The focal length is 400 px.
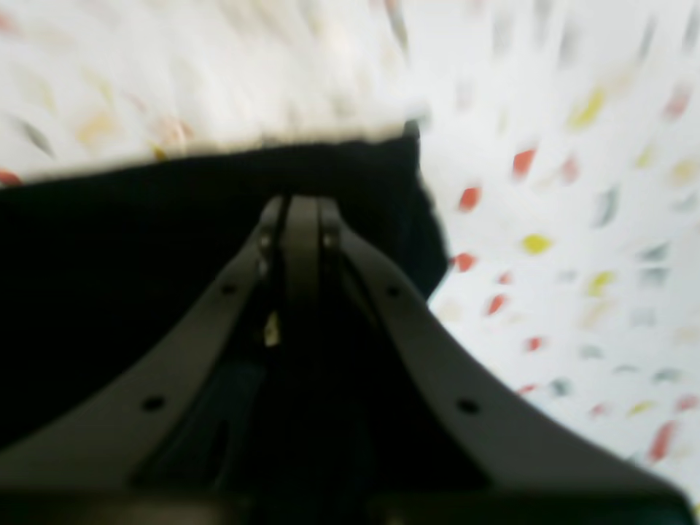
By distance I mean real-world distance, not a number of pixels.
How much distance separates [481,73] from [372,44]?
43 mm

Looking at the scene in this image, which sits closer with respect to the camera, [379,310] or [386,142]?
[379,310]

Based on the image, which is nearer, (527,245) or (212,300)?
(212,300)

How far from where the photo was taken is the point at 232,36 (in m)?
0.142

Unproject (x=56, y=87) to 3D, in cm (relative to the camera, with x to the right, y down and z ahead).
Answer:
(-11.0, -6.6, 13.9)

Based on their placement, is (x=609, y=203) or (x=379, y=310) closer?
(x=379, y=310)

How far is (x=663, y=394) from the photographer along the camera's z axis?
0.201 meters

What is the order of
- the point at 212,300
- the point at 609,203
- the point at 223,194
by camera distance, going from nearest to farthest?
the point at 212,300, the point at 223,194, the point at 609,203

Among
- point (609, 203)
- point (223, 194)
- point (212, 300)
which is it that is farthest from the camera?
point (609, 203)

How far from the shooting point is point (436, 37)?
0.496ft

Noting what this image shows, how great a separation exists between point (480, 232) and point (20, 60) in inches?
7.49

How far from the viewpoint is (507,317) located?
0.183 metres

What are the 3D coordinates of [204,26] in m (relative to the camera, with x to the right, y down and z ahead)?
(-0.053, -0.086, 0.140)

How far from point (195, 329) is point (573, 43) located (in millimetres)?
170

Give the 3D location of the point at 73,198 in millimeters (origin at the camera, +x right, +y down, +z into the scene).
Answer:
(-103, -24, 138)

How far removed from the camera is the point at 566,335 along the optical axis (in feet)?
0.617

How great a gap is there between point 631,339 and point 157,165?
8.51 inches

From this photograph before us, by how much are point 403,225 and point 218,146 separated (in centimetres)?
7.6

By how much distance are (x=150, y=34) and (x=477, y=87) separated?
0.405 feet

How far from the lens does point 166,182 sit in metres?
0.141

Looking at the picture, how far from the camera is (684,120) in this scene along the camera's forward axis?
0.171m

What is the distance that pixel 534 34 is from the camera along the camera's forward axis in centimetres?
15.5

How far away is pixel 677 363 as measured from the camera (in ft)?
0.650
